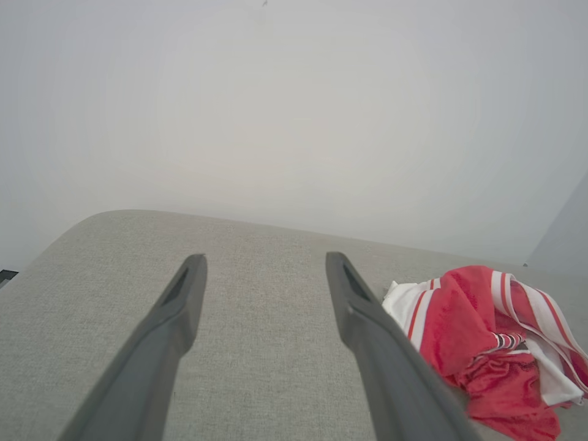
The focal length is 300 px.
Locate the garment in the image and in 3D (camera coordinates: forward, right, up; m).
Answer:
(493,343), at (0.265, 0.167, -0.104)

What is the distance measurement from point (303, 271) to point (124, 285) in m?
0.220

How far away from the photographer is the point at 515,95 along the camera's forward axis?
594mm

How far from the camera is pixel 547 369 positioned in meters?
0.268

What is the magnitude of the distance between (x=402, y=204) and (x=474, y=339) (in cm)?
45.3

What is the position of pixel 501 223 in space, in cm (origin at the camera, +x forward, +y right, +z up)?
(74.3, 49.0, -0.8)

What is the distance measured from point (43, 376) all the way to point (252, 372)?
176mm

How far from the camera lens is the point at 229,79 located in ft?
1.746

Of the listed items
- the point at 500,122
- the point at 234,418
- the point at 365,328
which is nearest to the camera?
the point at 365,328

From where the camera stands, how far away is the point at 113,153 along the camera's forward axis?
585 millimetres

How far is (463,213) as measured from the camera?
2.359ft

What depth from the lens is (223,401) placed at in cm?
24.4

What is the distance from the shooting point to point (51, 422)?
20.7cm

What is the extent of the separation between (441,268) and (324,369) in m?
0.285

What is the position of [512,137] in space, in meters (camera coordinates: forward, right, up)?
(0.639, 0.449, 0.172)

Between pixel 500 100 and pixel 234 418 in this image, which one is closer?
pixel 234 418

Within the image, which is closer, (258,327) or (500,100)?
(258,327)

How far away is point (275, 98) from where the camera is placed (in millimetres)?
555
